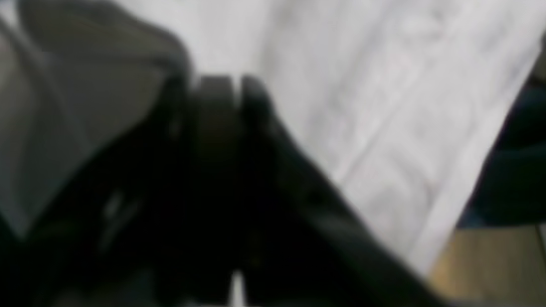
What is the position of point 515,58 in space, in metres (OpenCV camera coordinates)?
(0.161, -0.064, 0.385)

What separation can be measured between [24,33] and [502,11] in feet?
1.067

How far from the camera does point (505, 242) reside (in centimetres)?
240.8

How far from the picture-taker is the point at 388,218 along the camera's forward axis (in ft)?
0.819

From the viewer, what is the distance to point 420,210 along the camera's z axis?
27.4 cm

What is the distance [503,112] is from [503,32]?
0.054 metres

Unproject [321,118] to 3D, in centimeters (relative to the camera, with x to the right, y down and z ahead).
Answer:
(1.9, -1.4, 23.0)

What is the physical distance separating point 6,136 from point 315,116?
0.422 feet

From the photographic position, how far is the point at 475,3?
35.3 centimetres

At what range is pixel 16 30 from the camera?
0.135m

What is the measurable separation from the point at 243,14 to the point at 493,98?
0.213 metres

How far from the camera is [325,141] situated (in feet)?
0.756

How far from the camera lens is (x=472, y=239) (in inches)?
84.82

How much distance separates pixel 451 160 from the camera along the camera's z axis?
0.999ft

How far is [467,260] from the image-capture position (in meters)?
2.115

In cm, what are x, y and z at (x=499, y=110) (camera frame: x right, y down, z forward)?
(14.8, -2.8, 37.6)
